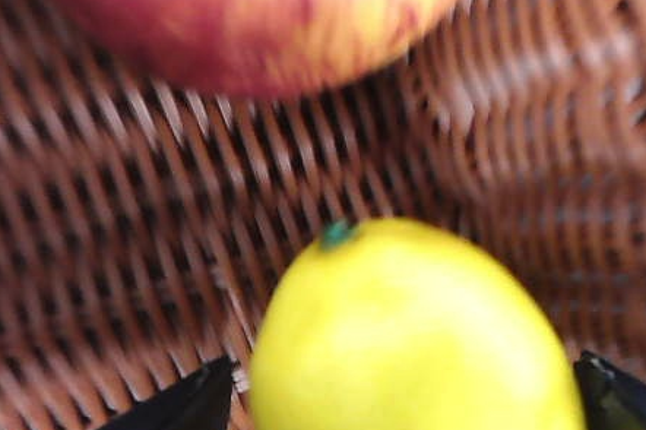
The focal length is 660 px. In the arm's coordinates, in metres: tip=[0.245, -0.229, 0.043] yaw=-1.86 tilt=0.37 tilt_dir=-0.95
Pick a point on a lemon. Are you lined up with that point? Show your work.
Lemon: pixel (417, 408)
Spot straight below the gripper: (405, 376)
Offset right in the image ≈ -0.005 m
Offset up in the image ≈ 0.003 m
Image right, in the arm's axes = (cos(yaw), sin(yaw)) = (cos(-1.86), sin(-1.86)) = (-0.285, -0.958)
Image up, in the arm's axes = (-sin(yaw), cos(yaw)) = (0.958, -0.285)
Move = offset right × image right + offset up × image up = -0.005 × (-0.285, -0.958) + 0.003 × (0.958, -0.285) = (0.004, 0.004) m
Target = tip + move = (0.245, -0.229) + (0.004, 0.004) = (0.249, -0.225) m
Length of the move = √(0.004² + 0.004²) = 0.006 m
Lined up (within 0.02 m)? 0.006 < 0.02, so yes
